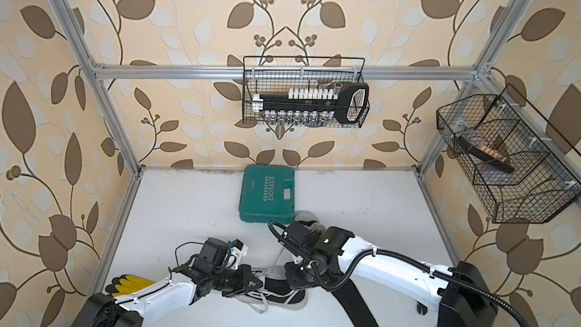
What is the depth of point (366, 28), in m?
0.846
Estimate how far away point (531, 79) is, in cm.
77.8
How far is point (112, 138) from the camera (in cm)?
110.7
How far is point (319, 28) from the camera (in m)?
0.846
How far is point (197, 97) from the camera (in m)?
1.015
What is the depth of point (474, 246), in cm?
98.1
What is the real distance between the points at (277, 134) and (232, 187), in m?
0.264
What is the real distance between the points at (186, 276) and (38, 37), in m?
0.695
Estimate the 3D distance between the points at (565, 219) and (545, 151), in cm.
16.3
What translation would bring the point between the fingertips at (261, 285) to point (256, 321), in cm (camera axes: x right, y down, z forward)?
-1.4, 10.6, 1.3
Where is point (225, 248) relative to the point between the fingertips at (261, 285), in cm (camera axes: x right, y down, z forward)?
-8.8, -12.5, -12.3
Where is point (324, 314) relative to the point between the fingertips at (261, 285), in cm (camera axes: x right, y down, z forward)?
17.9, 8.6, 1.4
